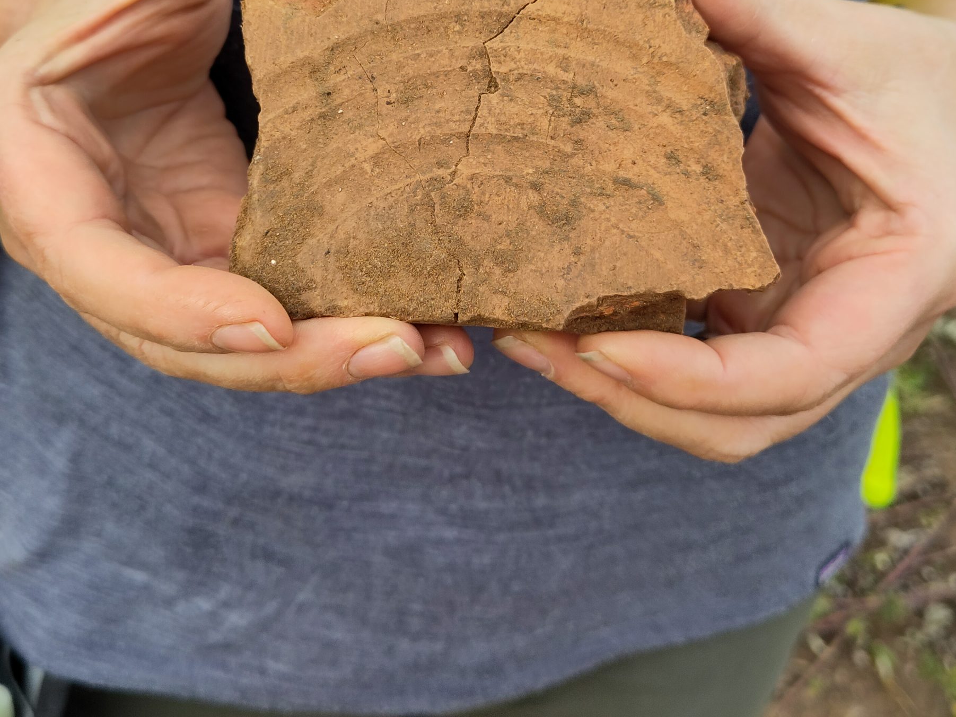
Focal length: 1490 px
Estimate how far from the lens the clay tile fragment near (493, 127) is.
[A] 8.8 in [B] 14.7 in
B
How far into the scene is pixel (606, 40), counting from the camera?
[A] 28.3 in [B] 14.7 in [C] 54.5 in [D] 7.6 in
B
Less than 9 in between the lens and pixel (873, 208)?
[A] No [B] Yes
A
How far is pixel (671, 366) from where the picture was taken?
[A] 6.8 in [B] 14.5 in [C] 30.6 in [D] 3.2 in
B
